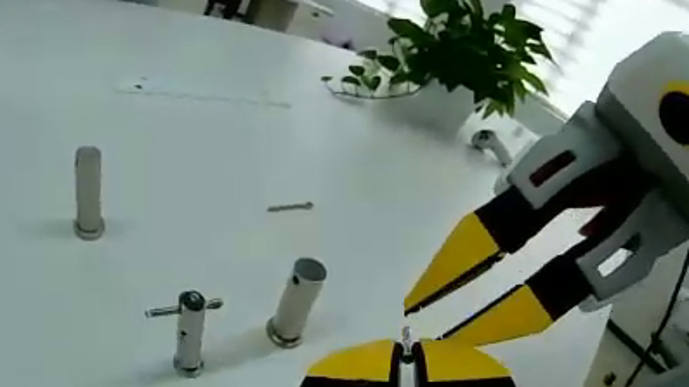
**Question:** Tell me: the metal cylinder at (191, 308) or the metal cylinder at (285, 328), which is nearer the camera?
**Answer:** The metal cylinder at (191, 308) is the nearer one.

